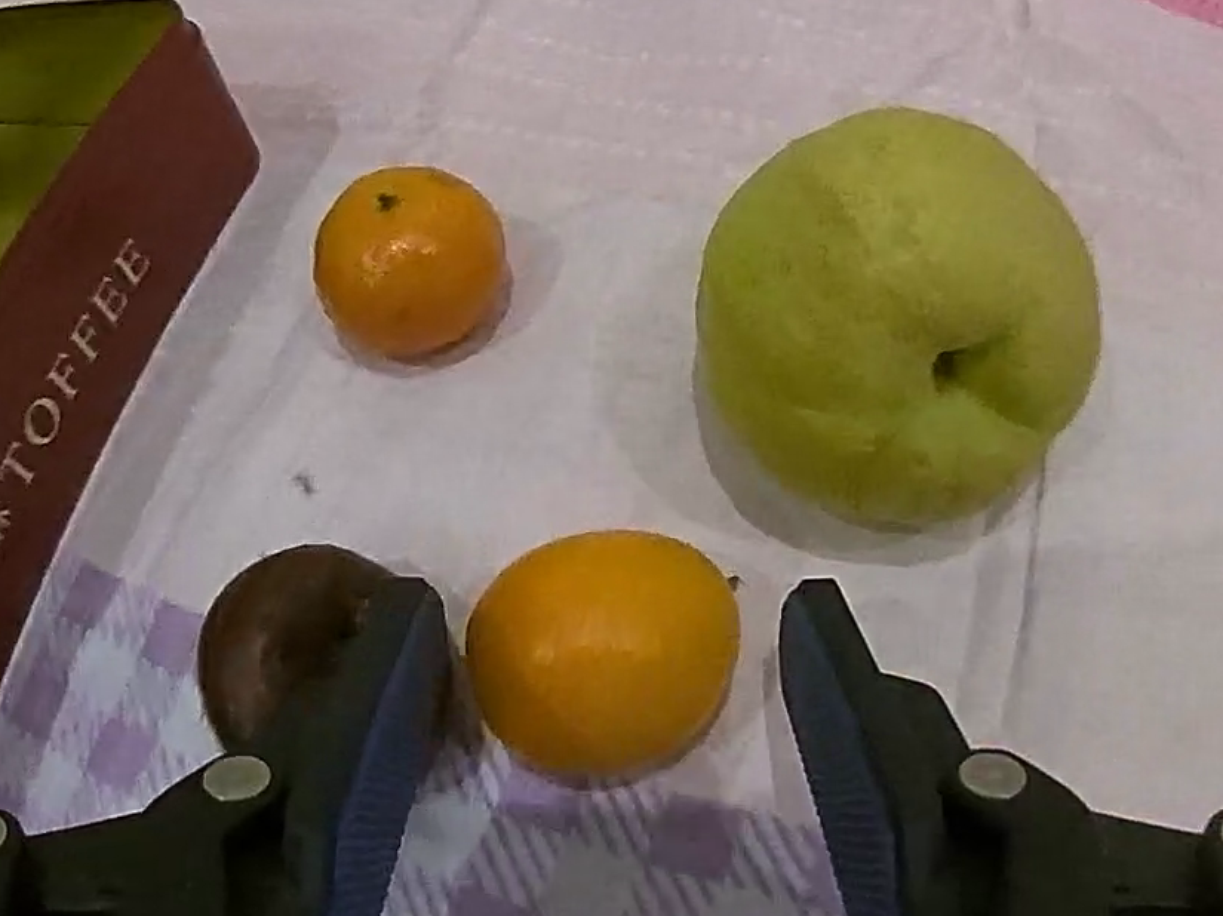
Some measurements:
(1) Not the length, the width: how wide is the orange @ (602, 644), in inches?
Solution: About 1.5 in.
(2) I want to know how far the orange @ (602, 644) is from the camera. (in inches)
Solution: Roughly 4.7 in from the viewpoint.
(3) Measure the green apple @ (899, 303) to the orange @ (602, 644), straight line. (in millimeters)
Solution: Approximately 61 mm.
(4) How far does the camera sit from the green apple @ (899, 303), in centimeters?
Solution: Its depth is about 11.8 cm.
